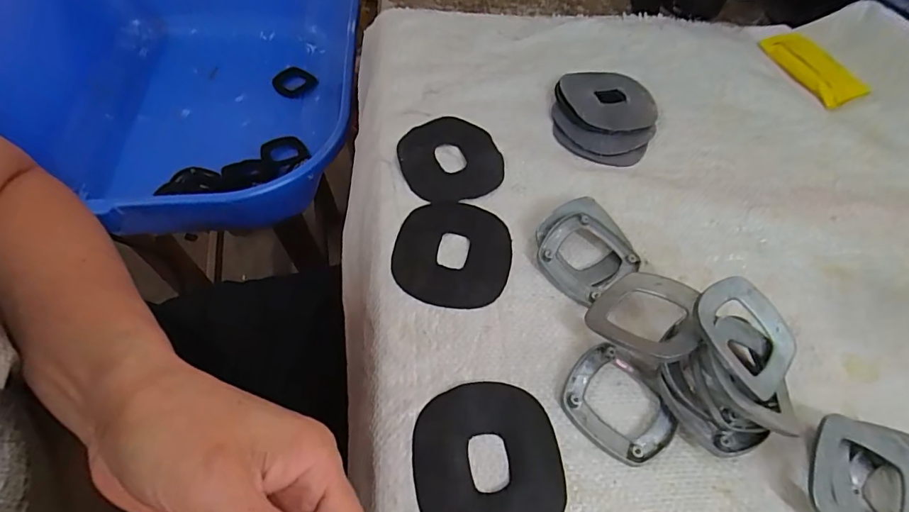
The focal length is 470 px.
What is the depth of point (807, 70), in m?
0.44
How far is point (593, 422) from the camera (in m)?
0.26
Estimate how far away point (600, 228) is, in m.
0.31
